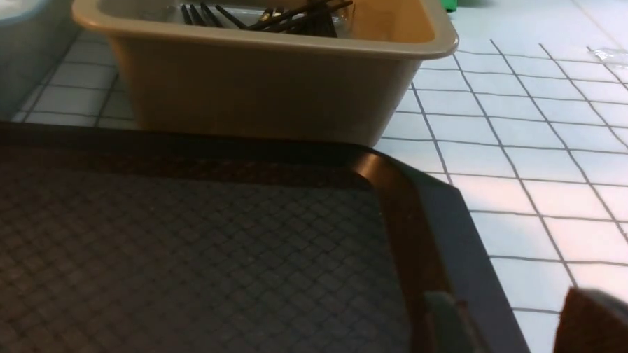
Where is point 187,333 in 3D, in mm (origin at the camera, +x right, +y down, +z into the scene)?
(-58, 72, 289)

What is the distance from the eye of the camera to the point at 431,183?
37.2 centimetres

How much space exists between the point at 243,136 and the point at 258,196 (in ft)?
0.188

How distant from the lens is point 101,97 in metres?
0.461

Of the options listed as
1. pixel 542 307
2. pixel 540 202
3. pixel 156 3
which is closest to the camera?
pixel 542 307

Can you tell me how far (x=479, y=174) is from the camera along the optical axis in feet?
1.420

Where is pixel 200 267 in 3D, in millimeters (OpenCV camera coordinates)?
(-58, 47, 323)

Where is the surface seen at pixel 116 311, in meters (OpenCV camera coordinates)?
(-0.092, 0.063, 0.294)

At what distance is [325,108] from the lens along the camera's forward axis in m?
0.407

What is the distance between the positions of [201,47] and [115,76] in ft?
0.512

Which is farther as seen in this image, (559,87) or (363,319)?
(559,87)

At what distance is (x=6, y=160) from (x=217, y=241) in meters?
0.147

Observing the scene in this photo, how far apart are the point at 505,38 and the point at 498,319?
403 millimetres

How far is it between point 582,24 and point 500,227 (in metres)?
0.381

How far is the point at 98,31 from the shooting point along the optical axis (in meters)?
0.351

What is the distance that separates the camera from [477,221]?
393 millimetres

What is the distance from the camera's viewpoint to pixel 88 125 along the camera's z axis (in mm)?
431

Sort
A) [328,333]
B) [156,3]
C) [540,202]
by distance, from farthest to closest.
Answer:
[156,3], [540,202], [328,333]

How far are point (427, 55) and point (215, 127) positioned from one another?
5.76 inches

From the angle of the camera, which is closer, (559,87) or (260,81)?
(260,81)

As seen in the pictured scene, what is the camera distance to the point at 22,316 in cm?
28.6

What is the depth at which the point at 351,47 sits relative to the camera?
362 mm

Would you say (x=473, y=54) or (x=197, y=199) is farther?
(x=473, y=54)
